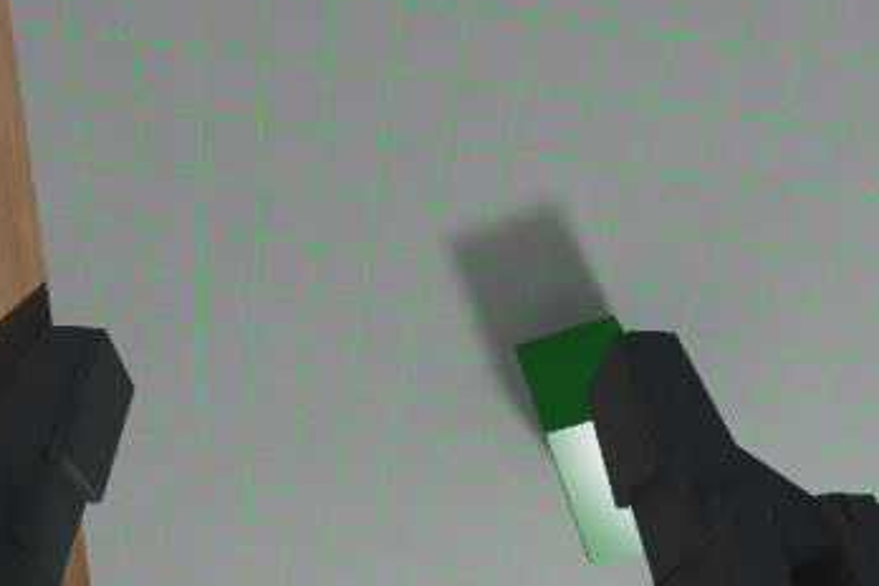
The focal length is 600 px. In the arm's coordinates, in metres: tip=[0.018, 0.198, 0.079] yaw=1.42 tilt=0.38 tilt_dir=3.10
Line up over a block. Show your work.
Block: at (572, 433)
Going straight down, the gripper lands at: (374, 171)
Gap right in the picture ≈ 0.066 m
Gap up in the picture ≈ -0.070 m
Picture right, in the arm's axes = (cos(yaw), sin(yaw)) = (cos(1.42), sin(1.42)) = (0.150, 0.989)
Picture up, in the arm's axes = (-sin(yaw), cos(yaw)) = (-0.989, 0.150)
Move = gap right * picture right + gap up * picture up = 0.066 * (0.150, 0.989) + (-0.070) * (-0.989, 0.150) = (0.079, 0.055) m
Target = tip + move = (0.018, 0.198) + (0.079, 0.055) = (0.097, 0.253) m
Distance to move = sqrt(0.079^2 + 0.055^2) = 0.096 m
Lined up to begin with (within 0.02 m)? 0.096 >= 0.02, so no
